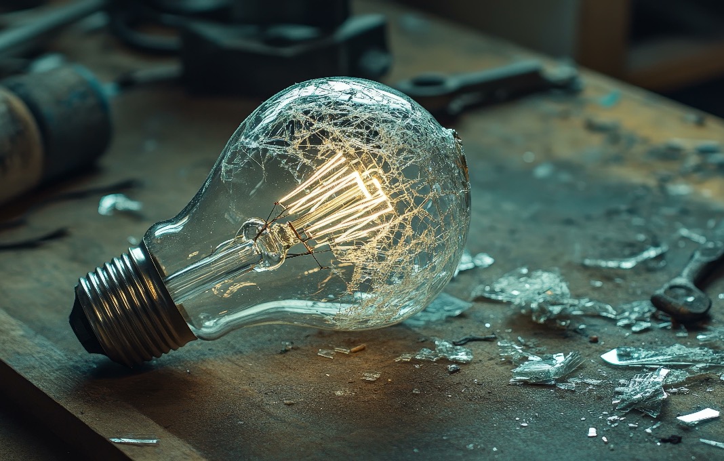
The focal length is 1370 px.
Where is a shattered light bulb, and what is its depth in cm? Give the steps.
Pixel: (293, 228)
Opposite edges: (76, 332), (461, 147)
Apparent span = sqrt((461 - 76)^2 + (332 - 147)^2) = 427 px
True span: about 10.5 cm
Distance from the camera = focal length * true span / apparent span = 1370 * 10.5 / 427 = 33.7 cm
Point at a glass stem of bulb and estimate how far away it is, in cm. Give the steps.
Pixel: (233, 259)
Opposite edges: (169, 291), (291, 232)
Apparent span = sqrt((291 - 169)^2 + (291 - 232)^2) = 136 px
True span: about 3.3 cm
Distance from the camera = focal length * true span / apparent span = 1370 * 3.3 / 136 = 33.2 cm
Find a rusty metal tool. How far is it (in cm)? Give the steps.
Pixel: (487, 85)
Opposite edges: (399, 89), (577, 75)
Apparent span = sqrt((577 - 399)^2 + (89 - 75)^2) = 179 px
True span: about 6.9 cm
Distance from the camera = focal length * true span / apparent span = 1370 * 6.9 / 179 = 52.8 cm
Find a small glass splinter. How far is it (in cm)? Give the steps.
Pixel: (546, 368)
Opposite edges: (510, 378), (583, 359)
Apparent span = sqrt((583 - 510)^2 + (378 - 359)^2) = 75 px
True span: about 1.9 cm
Distance from the camera = focal length * true span / apparent span = 1370 * 1.9 / 75 = 34.7 cm
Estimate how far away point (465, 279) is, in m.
0.395
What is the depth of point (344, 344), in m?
0.362
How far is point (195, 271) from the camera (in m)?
0.339
